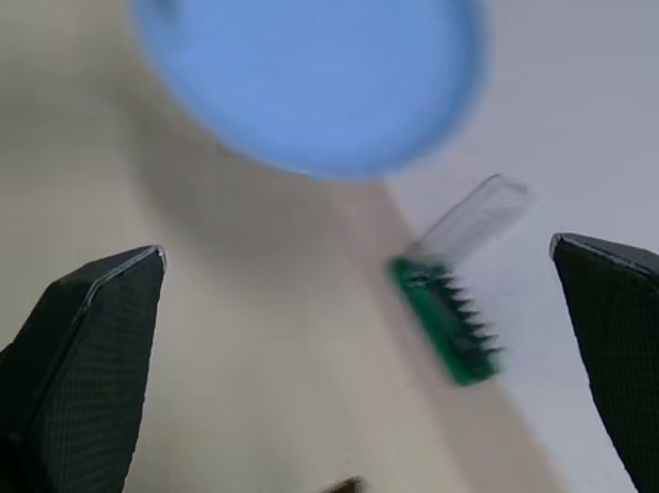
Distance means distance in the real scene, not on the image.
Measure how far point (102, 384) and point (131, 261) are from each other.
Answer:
20mm.
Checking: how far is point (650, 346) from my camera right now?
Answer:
75mm.
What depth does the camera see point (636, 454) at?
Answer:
81mm.
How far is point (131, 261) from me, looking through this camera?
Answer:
86mm.
